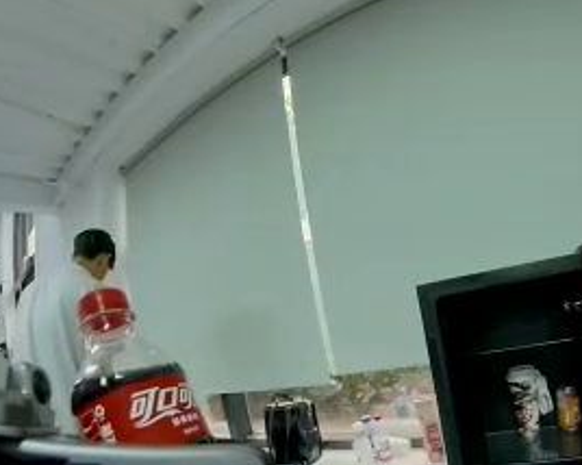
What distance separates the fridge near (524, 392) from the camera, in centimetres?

Around 61.3 centimetres.

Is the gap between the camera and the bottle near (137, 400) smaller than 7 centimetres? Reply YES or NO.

NO.

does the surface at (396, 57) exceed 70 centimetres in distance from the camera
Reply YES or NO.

YES.

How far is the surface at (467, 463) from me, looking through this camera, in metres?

Around 0.512 metres.

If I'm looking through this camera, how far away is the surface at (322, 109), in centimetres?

Around 159.8 centimetres.

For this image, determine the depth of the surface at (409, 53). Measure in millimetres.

Around 1364 millimetres.

